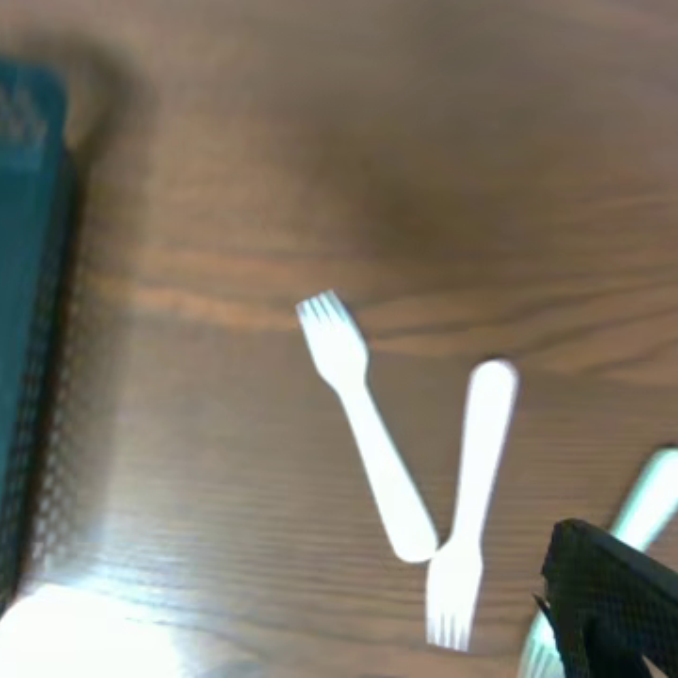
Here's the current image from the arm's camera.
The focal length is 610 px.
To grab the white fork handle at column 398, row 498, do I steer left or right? right
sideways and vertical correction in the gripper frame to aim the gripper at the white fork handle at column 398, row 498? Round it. 3 inches to the right / 6 inches down
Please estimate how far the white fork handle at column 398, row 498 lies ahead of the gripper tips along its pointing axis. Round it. 8 inches
